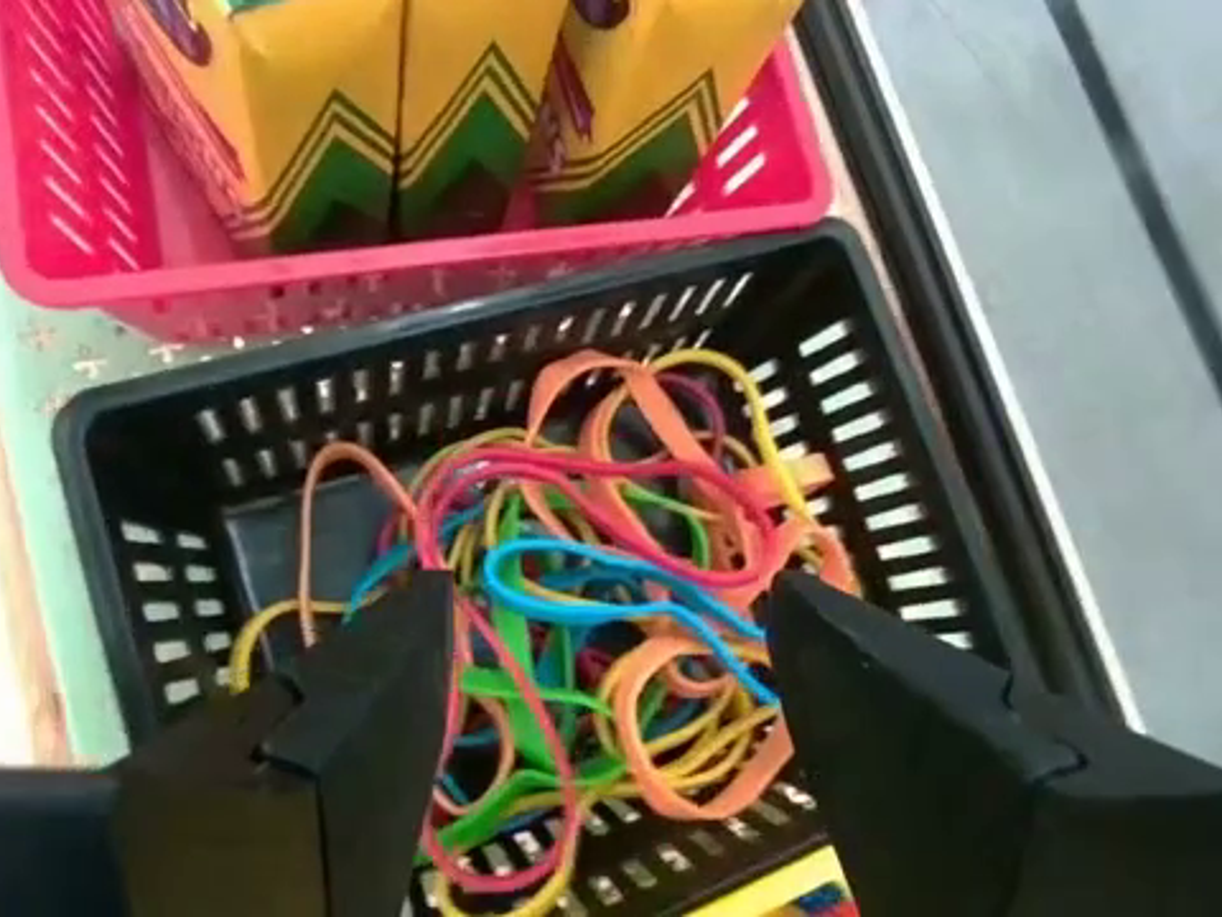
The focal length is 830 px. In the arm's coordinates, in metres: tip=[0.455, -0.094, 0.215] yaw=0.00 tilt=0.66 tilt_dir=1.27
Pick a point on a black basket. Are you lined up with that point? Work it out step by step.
Black basket: pixel (917, 551)
Spot straight below the gripper: (526, 629)
Error right in the picture ≈ 0.081 m
Error up in the picture ≈ 0.017 m
Picture right, in the arm's axes = (cos(yaw), sin(yaw)) = (cos(0.00), sin(0.00)) = (1.000, 0.000)
Picture up, in the arm's axes = (-sin(yaw), cos(yaw)) = (0.000, 1.000)
Move = error right * picture right + error up * picture up = 0.081 * (1.000, 0.000) + 0.017 * (0.000, 1.000) = (0.081, 0.017) m
New position = tip + move = (0.455, -0.094) + (0.081, 0.017) = (0.536, -0.077) m
Distance to move = sqrt(0.081^2 + 0.017^2) = 0.083 m
Lined up (within 0.02 m)? 0.083 >= 0.02, so no
